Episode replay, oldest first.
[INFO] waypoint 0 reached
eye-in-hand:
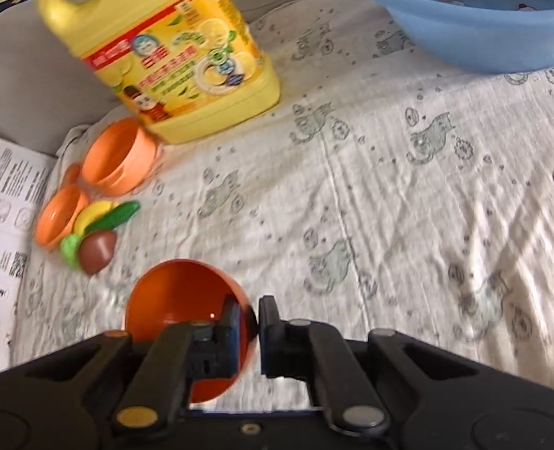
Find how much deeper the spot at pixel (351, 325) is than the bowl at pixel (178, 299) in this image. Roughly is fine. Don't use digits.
eighty-five millimetres
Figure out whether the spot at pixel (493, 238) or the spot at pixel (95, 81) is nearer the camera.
the spot at pixel (493, 238)
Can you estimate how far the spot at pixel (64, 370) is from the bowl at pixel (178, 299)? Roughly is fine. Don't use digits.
eighty-seven millimetres
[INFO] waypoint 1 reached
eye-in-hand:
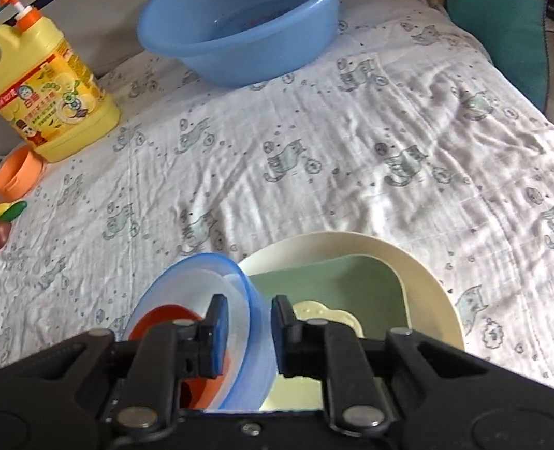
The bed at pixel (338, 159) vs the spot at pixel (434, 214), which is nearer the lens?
the spot at pixel (434, 214)
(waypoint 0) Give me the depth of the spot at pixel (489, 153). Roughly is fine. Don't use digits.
two hundred fifty millimetres
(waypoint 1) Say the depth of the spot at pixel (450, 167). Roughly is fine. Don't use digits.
two hundred eighty-three millimetres
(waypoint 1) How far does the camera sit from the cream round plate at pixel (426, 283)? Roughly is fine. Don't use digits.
two hundred twenty-one millimetres
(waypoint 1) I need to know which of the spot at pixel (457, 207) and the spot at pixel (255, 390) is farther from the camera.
the spot at pixel (457, 207)
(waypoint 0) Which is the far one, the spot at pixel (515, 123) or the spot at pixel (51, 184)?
the spot at pixel (51, 184)
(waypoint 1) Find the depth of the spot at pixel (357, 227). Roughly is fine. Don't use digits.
two hundred eighty-three millimetres
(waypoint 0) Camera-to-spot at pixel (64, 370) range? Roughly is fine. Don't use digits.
seventy-three millimetres
